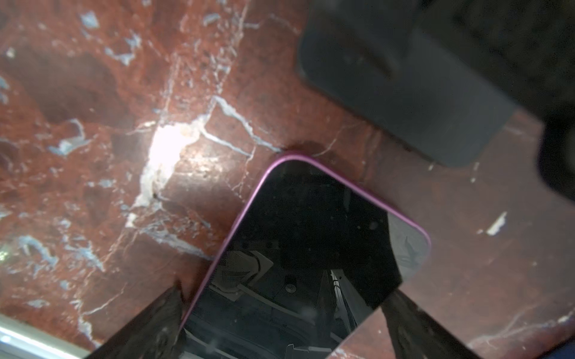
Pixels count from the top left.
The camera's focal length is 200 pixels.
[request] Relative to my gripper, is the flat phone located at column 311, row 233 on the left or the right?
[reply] Right.
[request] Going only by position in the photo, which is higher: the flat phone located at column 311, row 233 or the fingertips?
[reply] The flat phone located at column 311, row 233.
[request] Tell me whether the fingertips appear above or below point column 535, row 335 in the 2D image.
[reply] Above.
